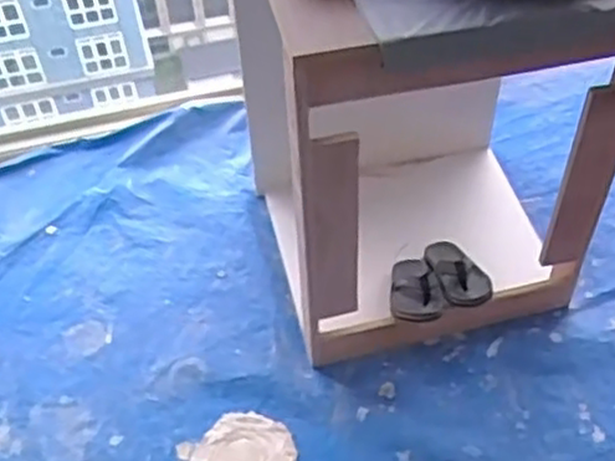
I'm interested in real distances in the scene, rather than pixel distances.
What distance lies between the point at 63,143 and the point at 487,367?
44.57 inches

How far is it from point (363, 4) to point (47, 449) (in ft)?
3.266

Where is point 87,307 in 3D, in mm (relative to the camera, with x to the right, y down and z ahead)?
(-451, 158, 1757)

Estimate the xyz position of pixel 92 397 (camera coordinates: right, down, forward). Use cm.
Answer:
(-40.6, 31.7, 162.6)

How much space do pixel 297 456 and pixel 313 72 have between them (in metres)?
0.757

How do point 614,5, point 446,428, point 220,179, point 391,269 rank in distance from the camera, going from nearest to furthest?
1. point 614,5
2. point 446,428
3. point 391,269
4. point 220,179

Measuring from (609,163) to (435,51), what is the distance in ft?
1.529

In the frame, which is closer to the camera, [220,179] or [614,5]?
[614,5]

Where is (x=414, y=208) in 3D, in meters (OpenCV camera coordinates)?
(0.234, -0.049, 1.778)

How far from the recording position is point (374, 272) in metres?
1.751

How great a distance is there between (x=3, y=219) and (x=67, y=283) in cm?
24.8

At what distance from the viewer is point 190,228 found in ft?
6.115

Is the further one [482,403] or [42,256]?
[42,256]

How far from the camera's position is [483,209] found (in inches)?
71.39

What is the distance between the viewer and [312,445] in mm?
1525

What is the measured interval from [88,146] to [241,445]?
0.885 m

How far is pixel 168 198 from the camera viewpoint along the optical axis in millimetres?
1923

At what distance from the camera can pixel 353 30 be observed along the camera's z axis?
1064 mm

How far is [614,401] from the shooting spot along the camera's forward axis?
5.109ft

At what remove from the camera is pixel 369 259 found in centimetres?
174.5

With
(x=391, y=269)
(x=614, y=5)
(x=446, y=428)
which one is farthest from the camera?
(x=391, y=269)

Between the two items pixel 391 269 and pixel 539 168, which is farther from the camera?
pixel 539 168

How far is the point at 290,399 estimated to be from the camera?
1.583 metres
